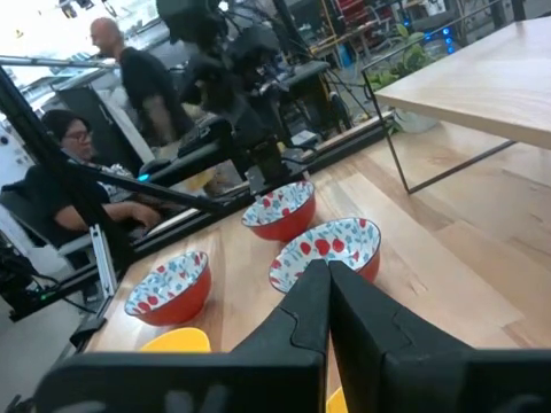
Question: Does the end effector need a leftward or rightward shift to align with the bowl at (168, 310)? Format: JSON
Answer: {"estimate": "left"}

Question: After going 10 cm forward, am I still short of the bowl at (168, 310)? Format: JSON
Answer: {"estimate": true}

